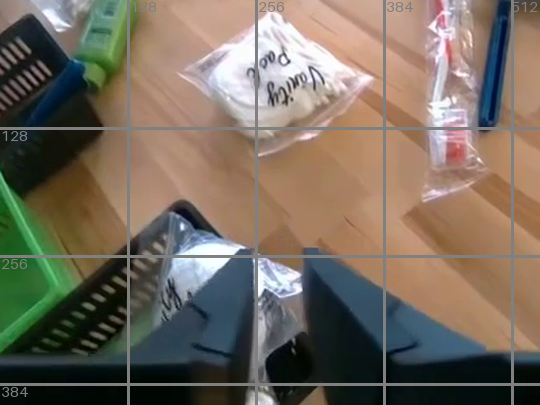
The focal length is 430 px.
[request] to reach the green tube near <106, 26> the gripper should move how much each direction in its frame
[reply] Left 12.3 centimetres / up 5.9 centimetres / forward 27.5 centimetres.
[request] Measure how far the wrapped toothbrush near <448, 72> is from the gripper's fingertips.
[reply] Roughly 21.5 centimetres.
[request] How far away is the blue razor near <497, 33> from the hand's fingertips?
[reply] Roughly 25.4 centimetres.
